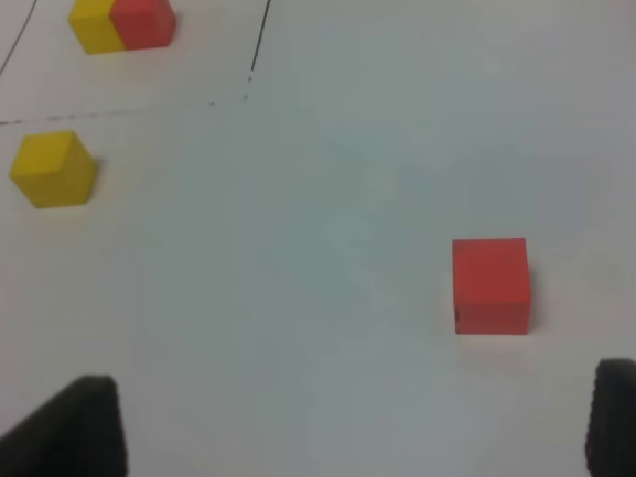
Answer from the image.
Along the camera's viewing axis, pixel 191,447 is 36.0cm out.
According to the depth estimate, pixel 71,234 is 46.9cm from the camera.
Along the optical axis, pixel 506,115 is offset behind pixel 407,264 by 6.4cm.
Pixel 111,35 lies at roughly 57.8cm from the camera.
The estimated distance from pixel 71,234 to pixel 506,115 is 31.5cm.
